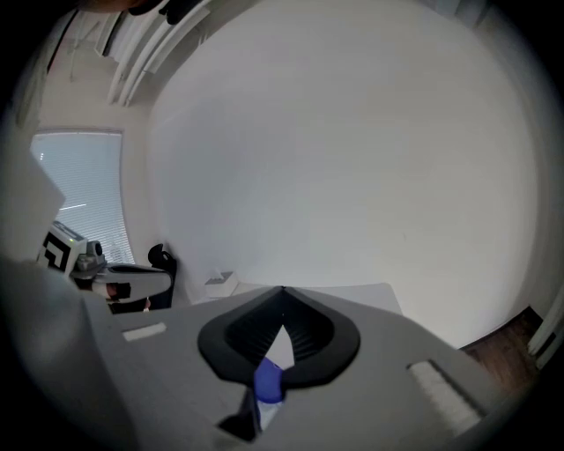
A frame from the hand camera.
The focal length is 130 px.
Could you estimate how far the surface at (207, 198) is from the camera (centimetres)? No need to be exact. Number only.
59
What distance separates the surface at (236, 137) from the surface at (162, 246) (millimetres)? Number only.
1035
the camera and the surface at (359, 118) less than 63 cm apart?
Yes
